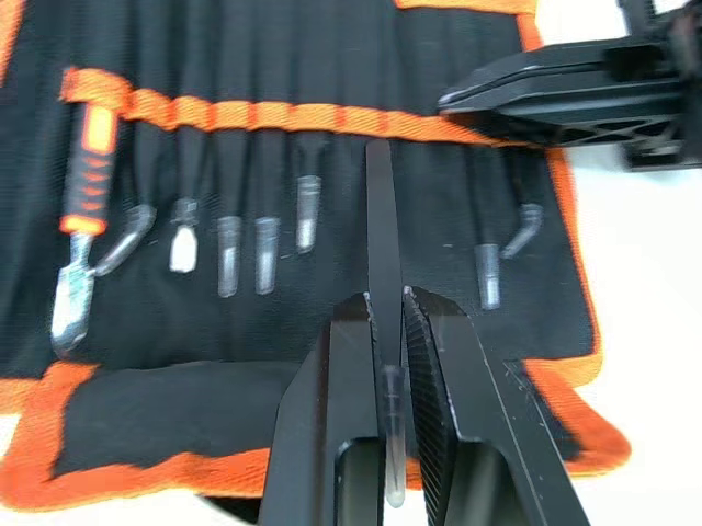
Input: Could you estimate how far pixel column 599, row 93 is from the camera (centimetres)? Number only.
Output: 14.3
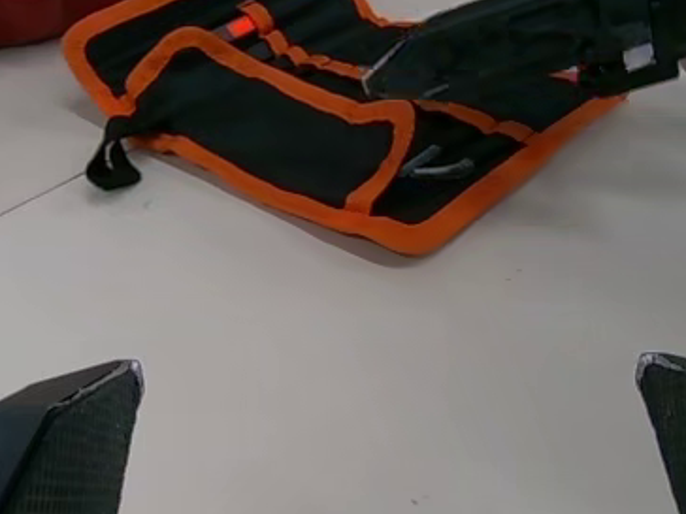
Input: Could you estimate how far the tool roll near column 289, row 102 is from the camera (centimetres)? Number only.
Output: 33.5
